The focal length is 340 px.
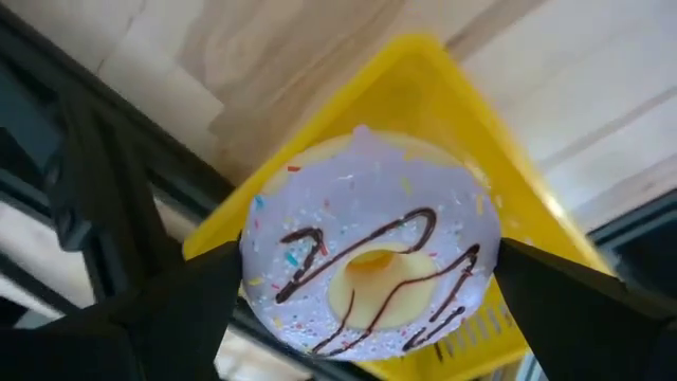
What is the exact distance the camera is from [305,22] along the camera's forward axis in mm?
135

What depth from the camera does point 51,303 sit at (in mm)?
222

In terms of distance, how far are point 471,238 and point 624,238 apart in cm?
16.9

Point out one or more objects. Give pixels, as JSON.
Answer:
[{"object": "white-frosted donut", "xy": [369, 259]}, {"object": "yellow tray", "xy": [444, 95]}]

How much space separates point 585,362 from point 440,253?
0.039 metres

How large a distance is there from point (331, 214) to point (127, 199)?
3.40 inches

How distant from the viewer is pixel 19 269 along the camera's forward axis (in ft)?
0.686

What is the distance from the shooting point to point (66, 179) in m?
0.118

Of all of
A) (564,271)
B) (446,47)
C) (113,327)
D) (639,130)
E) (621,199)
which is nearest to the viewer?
(113,327)

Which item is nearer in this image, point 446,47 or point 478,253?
point 478,253

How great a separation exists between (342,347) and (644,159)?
0.182 m

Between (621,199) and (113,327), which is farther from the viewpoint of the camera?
(621,199)

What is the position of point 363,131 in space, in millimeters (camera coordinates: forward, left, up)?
(95, -6, 17)

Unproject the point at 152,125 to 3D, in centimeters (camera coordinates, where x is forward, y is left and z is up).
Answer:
(15.7, 8.7, 3.2)

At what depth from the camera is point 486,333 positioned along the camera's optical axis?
0.534 ft

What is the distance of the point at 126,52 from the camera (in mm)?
140

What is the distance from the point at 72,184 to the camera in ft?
0.380

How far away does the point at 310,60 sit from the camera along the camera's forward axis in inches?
5.65
